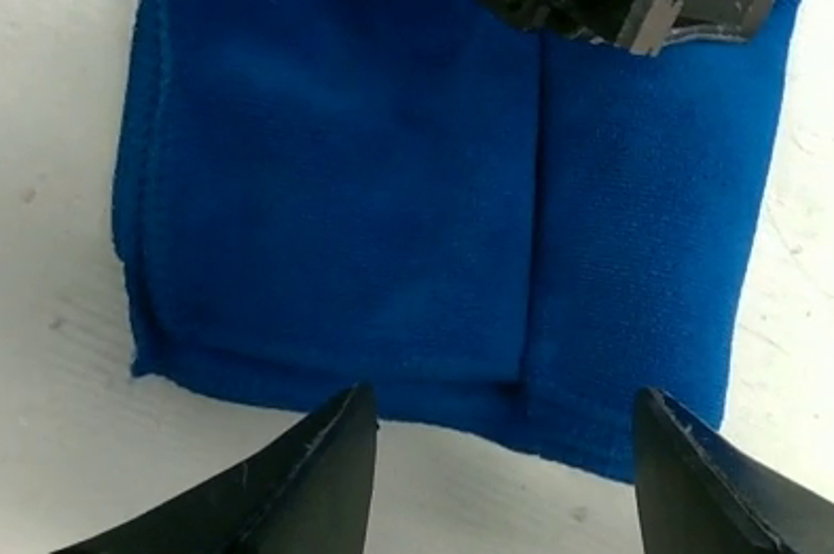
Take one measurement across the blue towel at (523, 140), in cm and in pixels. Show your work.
Real size ~ 15.4 cm
Endpoints: (129, 89), (765, 172)
Size in pixels = sqrt((765 - 129)**2 + (172 - 89)**2) = 641 px
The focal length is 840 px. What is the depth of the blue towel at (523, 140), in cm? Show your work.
Depth = focal length * real size / size in pixels = 840 * 15.4 / 641 = 20.2 cm
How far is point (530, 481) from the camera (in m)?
0.234
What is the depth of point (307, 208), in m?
0.194
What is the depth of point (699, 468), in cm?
10.4
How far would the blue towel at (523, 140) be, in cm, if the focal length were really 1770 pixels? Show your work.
Depth = focal length * real size / size in pixels = 1770 * 15.4 / 641 = 42.5 cm
